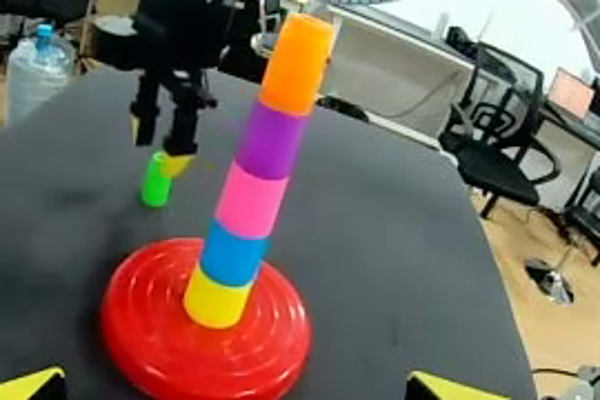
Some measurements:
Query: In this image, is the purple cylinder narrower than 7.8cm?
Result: yes
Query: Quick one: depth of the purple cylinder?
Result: 27.1cm
